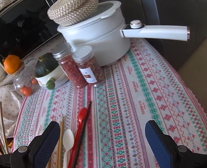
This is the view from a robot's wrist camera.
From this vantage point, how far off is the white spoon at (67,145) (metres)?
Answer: It's about 0.283m away.
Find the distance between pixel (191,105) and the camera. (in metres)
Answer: Close to 0.245m.
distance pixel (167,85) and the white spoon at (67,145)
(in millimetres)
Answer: Looks like 300mm.
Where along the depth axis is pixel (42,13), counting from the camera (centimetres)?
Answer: Looks like 47.9cm.
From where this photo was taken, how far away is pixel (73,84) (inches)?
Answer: It's roughly 16.6in from the lens.
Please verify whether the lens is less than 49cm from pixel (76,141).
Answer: Yes
